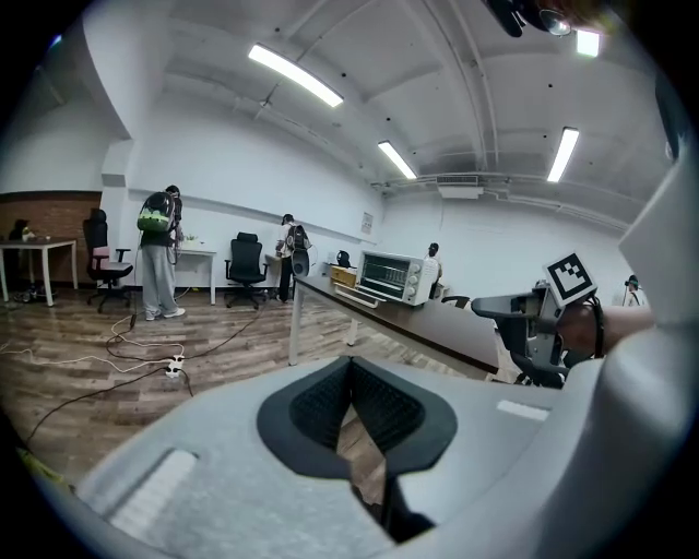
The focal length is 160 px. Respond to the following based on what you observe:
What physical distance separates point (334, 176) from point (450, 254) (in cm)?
325.6

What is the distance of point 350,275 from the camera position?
121.9 centimetres

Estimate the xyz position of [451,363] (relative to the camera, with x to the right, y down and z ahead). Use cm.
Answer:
(33.6, 27.6, 44.9)

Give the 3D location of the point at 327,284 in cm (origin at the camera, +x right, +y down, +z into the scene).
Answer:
(-13.9, 4.4, 110.6)

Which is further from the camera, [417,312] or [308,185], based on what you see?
[308,185]

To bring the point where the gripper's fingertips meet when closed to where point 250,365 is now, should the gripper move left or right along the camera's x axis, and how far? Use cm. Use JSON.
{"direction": "left", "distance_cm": 78.9}

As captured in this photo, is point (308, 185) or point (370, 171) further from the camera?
point (370, 171)

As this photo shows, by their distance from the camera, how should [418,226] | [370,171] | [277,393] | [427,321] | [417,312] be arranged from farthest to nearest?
[418,226] > [370,171] > [417,312] > [427,321] > [277,393]

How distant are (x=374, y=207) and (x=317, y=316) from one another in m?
3.563

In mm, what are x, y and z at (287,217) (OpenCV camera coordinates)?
(-1037, -1043, 2676)

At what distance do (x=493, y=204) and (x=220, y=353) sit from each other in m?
5.237

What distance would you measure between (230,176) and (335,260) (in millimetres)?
2719

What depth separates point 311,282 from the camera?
108.5cm

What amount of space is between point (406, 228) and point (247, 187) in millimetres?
3929

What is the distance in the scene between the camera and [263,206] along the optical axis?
252.7cm

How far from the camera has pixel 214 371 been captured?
3.034 feet

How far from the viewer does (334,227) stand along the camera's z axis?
3722mm

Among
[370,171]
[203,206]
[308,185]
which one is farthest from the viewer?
[370,171]

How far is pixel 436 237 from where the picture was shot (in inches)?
150.61

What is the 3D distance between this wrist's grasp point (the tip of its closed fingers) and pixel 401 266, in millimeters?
850

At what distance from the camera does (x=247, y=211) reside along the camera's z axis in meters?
2.383

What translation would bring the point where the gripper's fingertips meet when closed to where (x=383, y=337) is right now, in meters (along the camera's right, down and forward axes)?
(0.467, 0.738, 1.963)

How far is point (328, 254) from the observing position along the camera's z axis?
3800 millimetres

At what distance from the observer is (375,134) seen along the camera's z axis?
8.180 feet

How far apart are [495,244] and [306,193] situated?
4.140 meters

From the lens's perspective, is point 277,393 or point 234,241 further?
point 234,241

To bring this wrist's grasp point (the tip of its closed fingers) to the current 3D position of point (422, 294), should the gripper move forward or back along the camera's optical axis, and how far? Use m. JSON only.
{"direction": "forward", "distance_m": 0.760}
